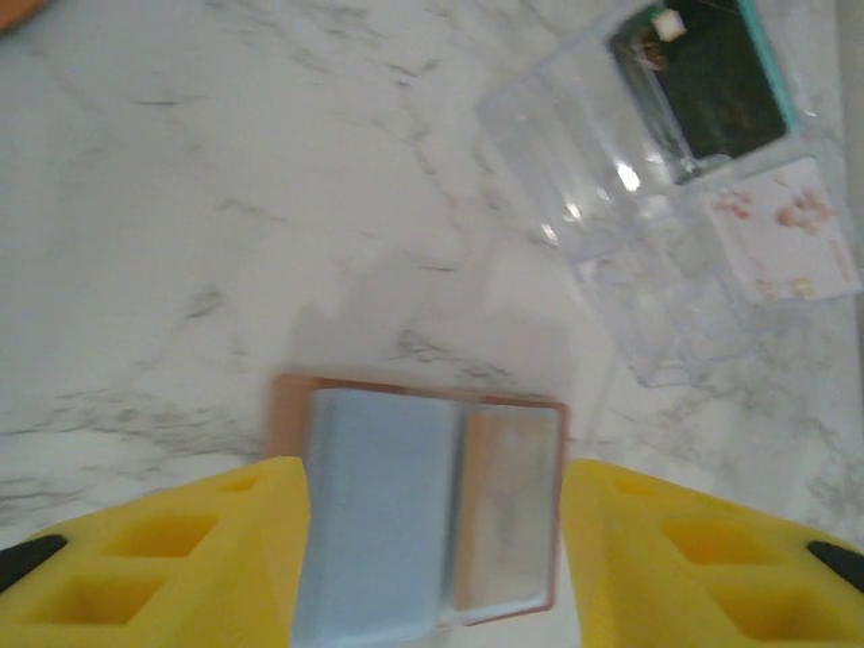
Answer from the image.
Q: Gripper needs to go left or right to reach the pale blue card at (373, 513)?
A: For the pale blue card at (373, 513), it's left.
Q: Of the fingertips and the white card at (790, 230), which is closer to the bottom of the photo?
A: The fingertips are closer to the bottom edge than the white card at (790, 230).
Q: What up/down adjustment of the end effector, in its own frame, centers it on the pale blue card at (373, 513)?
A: The gripper should go 9.0 cm down.
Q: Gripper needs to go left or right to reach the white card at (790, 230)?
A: For the white card at (790, 230), it's right.
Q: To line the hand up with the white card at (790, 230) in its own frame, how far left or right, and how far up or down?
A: Move the gripper 19.0 cm right and 2.3 cm down.
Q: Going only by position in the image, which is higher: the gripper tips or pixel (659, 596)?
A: In the image, the gripper tips appear higher than pixel (659, 596).
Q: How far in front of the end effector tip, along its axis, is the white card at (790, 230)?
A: Something like 20.5 cm.
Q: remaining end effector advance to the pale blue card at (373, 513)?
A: Something like 7.0 cm.
